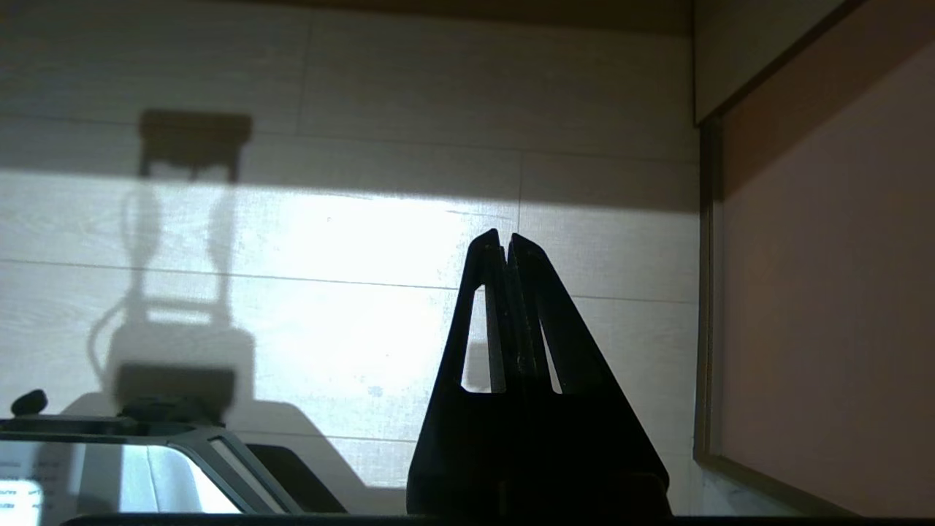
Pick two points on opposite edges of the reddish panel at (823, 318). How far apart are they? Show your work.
Real size ~ 43.3 cm
Opposite edges: (823, 36), (823, 497)
Apparent size = 497 - 36 = 461 px
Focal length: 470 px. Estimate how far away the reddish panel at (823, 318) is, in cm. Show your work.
Depth = focal length * real size / apparent size = 470 * 43.3 / 461 = 44.1 cm
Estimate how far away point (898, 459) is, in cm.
36.0
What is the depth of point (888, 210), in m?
0.379
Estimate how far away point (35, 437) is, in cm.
35.2
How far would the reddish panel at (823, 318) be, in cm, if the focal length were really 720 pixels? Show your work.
Depth = focal length * real size / apparent size = 720 * 43.3 / 461 = 67.6 cm
